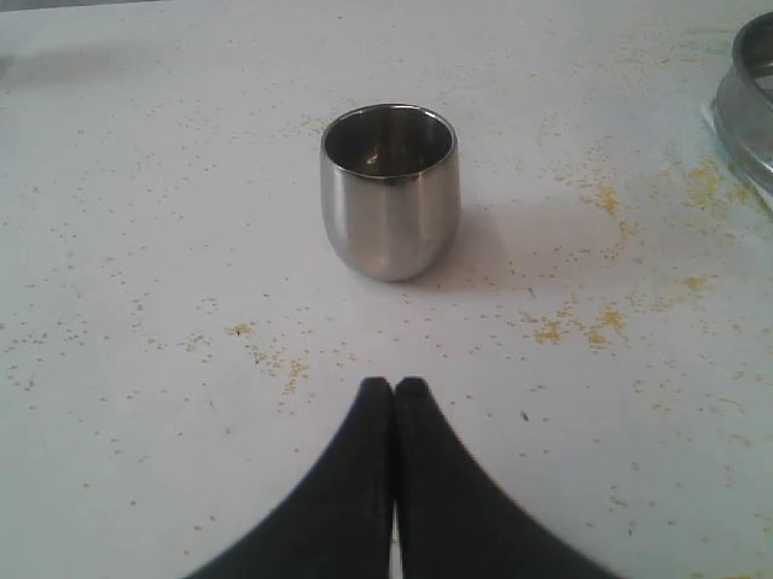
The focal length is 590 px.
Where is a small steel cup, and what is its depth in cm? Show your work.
Position in the image: (390, 159)
Edges: (388, 104), (393, 280)
Span in pixels = sqrt((393 - 388)^2 + (280 - 104)^2) = 176 px
Real span: about 9.3 cm
Distance from the camera = focal length * real span / span in pixels = 590 * 9.3 / 176 = 31.2 cm
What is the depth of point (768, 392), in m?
0.269
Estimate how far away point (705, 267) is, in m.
0.327
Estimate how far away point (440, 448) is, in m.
0.088
